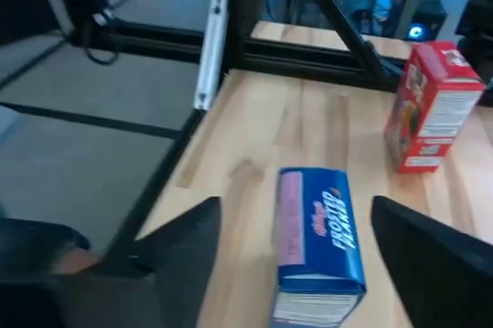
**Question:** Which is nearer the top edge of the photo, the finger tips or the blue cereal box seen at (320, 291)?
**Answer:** the finger tips

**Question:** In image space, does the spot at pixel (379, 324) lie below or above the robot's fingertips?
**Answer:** below

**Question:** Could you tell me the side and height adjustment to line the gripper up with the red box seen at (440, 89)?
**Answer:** right by 0.13 meters, then up by 0.02 meters

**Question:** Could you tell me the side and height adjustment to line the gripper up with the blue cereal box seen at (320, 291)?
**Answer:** right by 0.01 meters, then down by 0.05 meters

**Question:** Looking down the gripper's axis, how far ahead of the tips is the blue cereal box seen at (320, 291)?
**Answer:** 0.01 meters

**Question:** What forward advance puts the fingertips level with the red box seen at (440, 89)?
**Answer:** 0.17 meters

